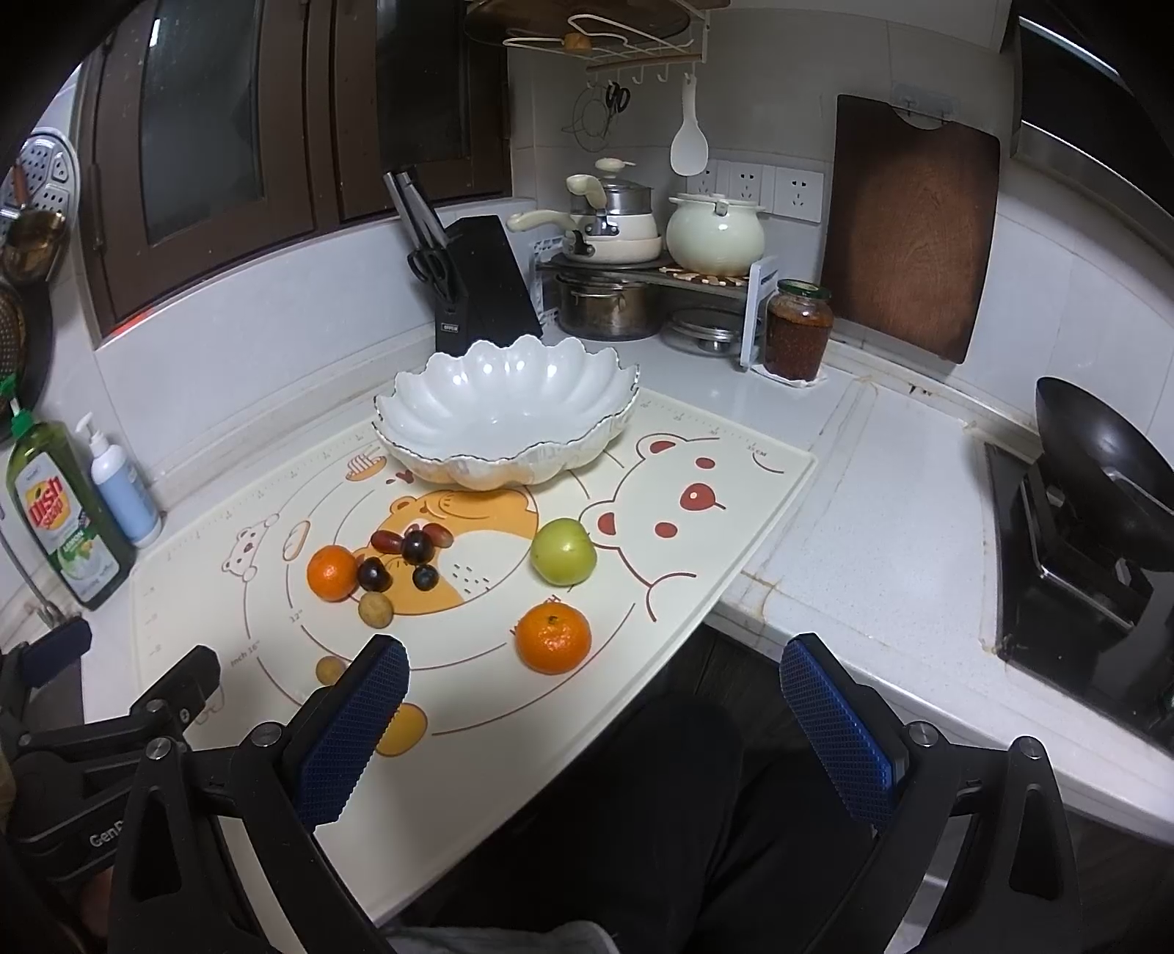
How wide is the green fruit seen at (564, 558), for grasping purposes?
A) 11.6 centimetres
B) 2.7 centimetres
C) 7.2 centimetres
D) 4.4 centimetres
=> D
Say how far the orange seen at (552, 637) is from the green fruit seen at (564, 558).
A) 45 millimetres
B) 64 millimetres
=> B
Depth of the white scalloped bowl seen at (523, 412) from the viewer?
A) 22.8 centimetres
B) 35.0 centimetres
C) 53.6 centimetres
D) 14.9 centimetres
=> C
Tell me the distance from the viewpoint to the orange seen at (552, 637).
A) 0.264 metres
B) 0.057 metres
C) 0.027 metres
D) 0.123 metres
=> A
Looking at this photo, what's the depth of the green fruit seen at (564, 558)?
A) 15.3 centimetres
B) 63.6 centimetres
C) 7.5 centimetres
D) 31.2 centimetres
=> D
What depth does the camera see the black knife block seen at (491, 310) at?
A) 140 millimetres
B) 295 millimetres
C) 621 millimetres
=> C
